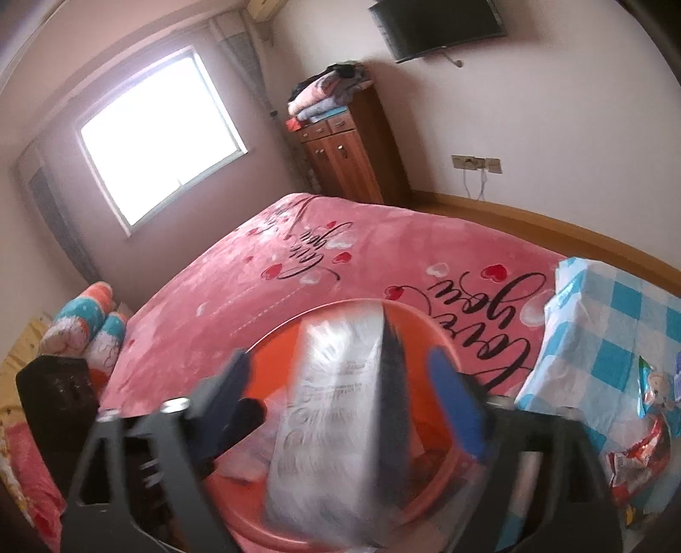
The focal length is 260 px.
Operator: Which has more distance from the camera: pixel 544,206 or pixel 170,220?
Robot: pixel 170,220
Operator: i need the depth for pixel 516,172
(in m) Number only.
Robot: 1.11
Operator: what's the real distance pixel 400,88 to pixel 544,206
(in m) Number only.
Robot: 1.13
Operator: dist pixel 264,137 to pixel 516,172? (in m) Number only.
Robot: 2.15
Operator: what depth is pixel 266,179 at
(in m) Number only.
Robot: 2.34
Operator: Please identify which of pixel 264,137 and pixel 400,88 is nearest the camera.
Robot: pixel 400,88
Operator: Calculate the distance from pixel 170,220 to pixel 266,179. (in m) Number only.
Robot: 1.01
Operator: Please report the distance between the lens and pixel 270,91. (in m) Number only.
Robot: 1.95
